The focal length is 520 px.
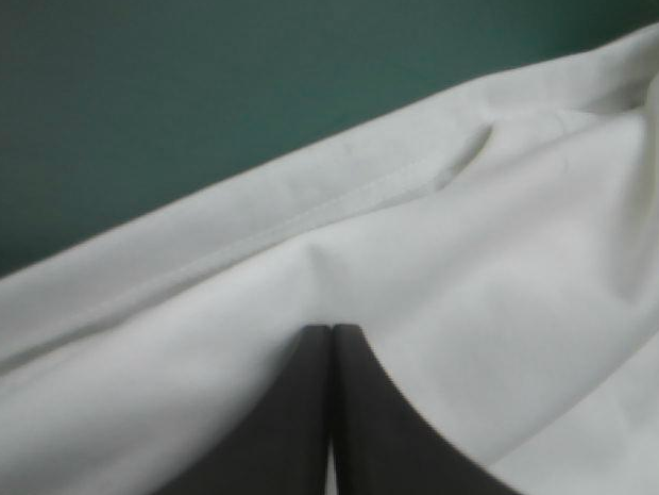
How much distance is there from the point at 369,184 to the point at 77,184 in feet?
0.231

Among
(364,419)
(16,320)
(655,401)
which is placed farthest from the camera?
(655,401)

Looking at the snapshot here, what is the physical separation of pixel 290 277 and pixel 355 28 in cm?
7.4

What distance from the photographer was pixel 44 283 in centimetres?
10.5

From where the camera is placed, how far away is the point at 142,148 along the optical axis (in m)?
0.117

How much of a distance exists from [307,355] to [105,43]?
8.1 centimetres

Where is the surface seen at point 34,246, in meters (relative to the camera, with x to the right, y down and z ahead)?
(-0.059, 0.000, 0.105)

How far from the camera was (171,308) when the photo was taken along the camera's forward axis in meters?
0.110

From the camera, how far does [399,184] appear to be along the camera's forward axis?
14.5cm

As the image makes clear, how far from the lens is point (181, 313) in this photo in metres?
0.110

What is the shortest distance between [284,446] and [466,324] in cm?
8.4

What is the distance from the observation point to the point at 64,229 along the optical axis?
0.108 meters

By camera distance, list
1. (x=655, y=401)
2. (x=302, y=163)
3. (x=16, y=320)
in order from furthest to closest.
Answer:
(x=655, y=401) → (x=302, y=163) → (x=16, y=320)

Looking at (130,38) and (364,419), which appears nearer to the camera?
(364,419)

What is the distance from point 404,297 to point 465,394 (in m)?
0.031

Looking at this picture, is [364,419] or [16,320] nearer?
[364,419]

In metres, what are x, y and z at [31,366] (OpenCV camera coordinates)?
(-0.057, 0.023, 0.103)

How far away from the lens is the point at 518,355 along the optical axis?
0.486 ft

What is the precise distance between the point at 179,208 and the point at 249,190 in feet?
0.056

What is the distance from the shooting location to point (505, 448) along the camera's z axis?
0.149 metres

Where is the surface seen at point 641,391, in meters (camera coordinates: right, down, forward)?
(0.101, 0.047, 0.175)

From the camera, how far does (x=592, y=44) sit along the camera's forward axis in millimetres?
193

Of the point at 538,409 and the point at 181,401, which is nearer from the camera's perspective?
the point at 181,401
